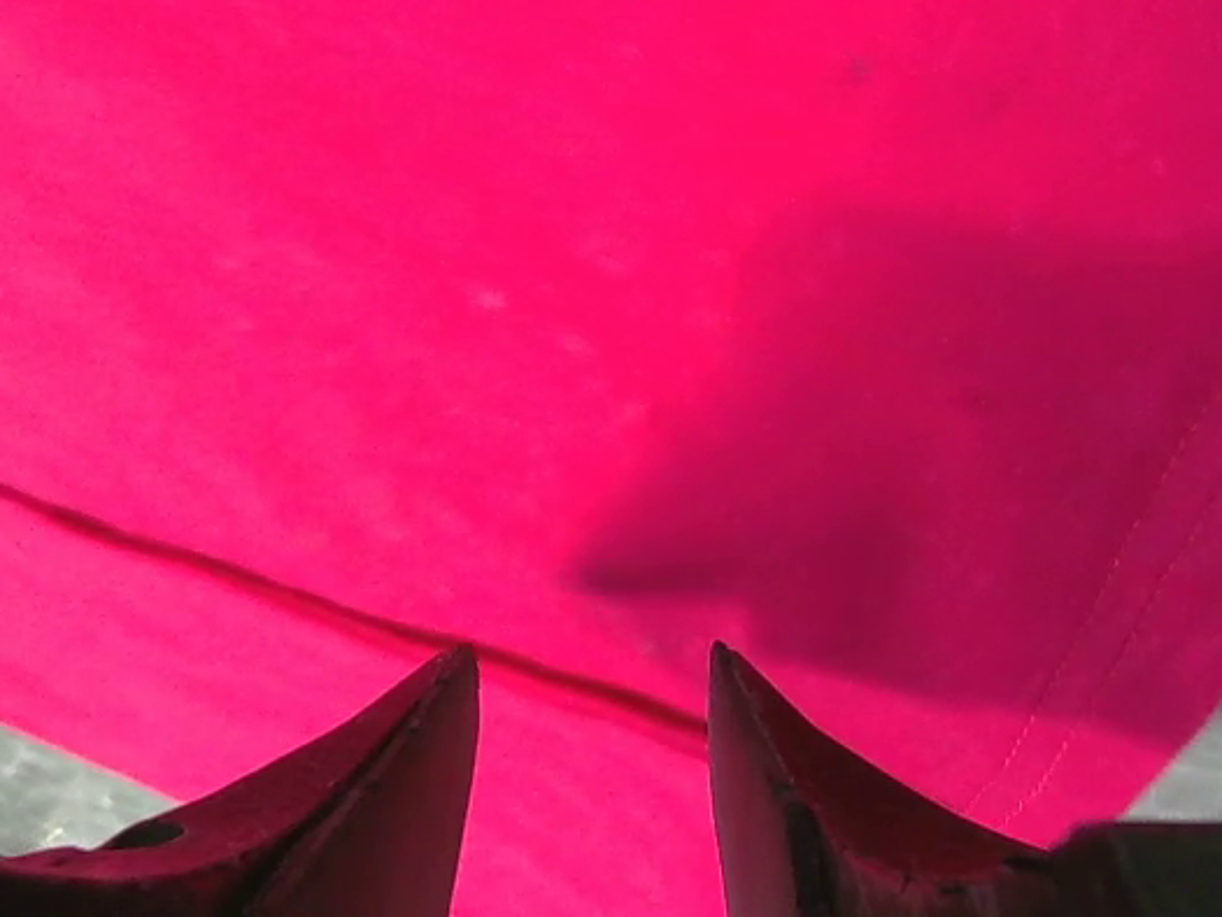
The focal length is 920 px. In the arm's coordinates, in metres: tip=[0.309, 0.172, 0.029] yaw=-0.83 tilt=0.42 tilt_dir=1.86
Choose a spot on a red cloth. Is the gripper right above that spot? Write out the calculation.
Red cloth: at (878, 343)
Going straight down, the gripper lands at: (623, 609)
Error right in the image ≈ 0.034 m
Error up in the image ≈ 0.057 m
Image right, in the arm's axes = (cos(yaw), sin(yaw)) = (cos(-0.83), sin(-0.83)) = (0.675, -0.738)
Image up, in the arm's axes = (-sin(yaw), cos(yaw)) = (0.738, 0.675)
Move = error right × image right + error up × image up = 0.034 × (0.675, -0.738) + 0.057 × (0.738, 0.675) = (0.065, 0.013) m
Goal = tip + move = (0.309, 0.172) + (0.065, 0.013) = (0.374, 0.185) m
Distance to move = √(0.065² + 0.013²) = 0.066 m
Lined up (within 0.02 m)? 0.066 ≥ 0.02, so no
